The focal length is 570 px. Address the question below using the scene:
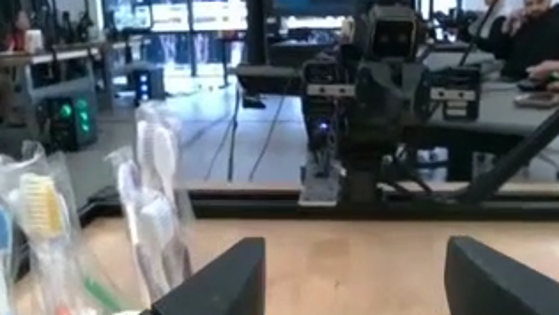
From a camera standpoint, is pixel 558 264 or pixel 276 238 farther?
pixel 276 238

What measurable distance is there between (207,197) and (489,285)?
0.75m

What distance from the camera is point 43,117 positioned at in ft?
15.08

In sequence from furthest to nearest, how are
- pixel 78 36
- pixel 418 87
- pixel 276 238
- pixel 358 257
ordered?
pixel 78 36, pixel 276 238, pixel 358 257, pixel 418 87

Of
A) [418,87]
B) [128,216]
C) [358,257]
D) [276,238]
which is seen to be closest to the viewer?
[128,216]

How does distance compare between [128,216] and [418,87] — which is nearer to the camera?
[128,216]

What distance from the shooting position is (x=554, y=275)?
56.8 cm

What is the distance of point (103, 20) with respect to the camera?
560.5 cm

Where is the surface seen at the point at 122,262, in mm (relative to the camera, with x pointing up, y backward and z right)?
(-117, -642, -173)

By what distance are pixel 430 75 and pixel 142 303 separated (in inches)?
14.16

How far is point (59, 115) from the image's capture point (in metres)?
4.66

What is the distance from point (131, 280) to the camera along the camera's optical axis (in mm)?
596

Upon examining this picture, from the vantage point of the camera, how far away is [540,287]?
0.08 m

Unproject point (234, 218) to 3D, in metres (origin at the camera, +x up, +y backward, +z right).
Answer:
(-0.081, -0.766, -0.059)

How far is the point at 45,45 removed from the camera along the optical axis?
193.30 inches

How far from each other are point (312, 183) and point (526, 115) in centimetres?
49.2

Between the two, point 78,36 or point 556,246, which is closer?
point 556,246

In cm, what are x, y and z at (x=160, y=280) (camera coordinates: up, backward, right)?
(-8.6, -40.3, -8.3)

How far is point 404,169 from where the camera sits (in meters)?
0.77

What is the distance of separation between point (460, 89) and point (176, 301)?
55.9 cm

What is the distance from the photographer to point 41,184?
26.2 centimetres

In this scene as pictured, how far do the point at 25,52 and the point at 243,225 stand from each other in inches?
166.97

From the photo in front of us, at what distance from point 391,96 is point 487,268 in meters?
0.45
